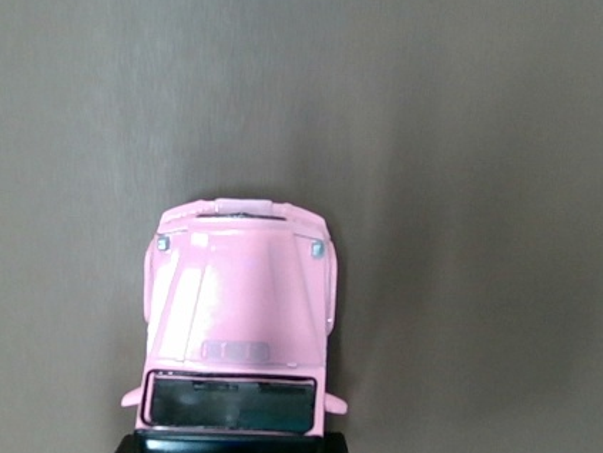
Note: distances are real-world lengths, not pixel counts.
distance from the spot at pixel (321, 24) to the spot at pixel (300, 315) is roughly 83 mm
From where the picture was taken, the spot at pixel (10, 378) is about 167 mm away.
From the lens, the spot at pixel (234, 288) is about 134 mm away.
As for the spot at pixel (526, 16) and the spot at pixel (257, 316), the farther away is the spot at pixel (526, 16).
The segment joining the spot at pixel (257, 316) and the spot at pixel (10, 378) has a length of 92 mm.
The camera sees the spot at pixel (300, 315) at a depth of 135 mm.
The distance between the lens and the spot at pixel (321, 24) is 160 mm.
